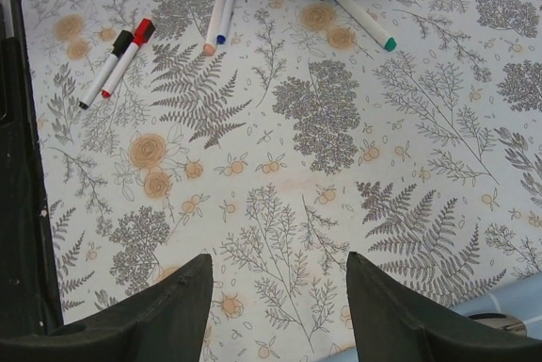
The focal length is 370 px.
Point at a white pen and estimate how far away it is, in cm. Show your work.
Pixel: (124, 39)
Edges: (81, 108), (129, 32)
Apparent size = √((129 − 81)² + (108 − 32)²) = 90 px
True size ≈ 10.3 cm
Depth = focal length × true size ÷ apparent size = 370 × 10.3 ÷ 90 = 42.3 cm
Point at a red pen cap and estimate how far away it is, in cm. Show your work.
Pixel: (143, 34)
Edges: (136, 44), (151, 21)
Apparent size = √((151 − 136)² + (44 − 21)²) = 27 px
True size ≈ 3.1 cm
Depth = focal length × true size ÷ apparent size = 370 × 3.1 ÷ 27 = 42.5 cm
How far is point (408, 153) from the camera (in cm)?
34.8
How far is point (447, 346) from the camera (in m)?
0.059
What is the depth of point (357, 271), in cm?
12.6
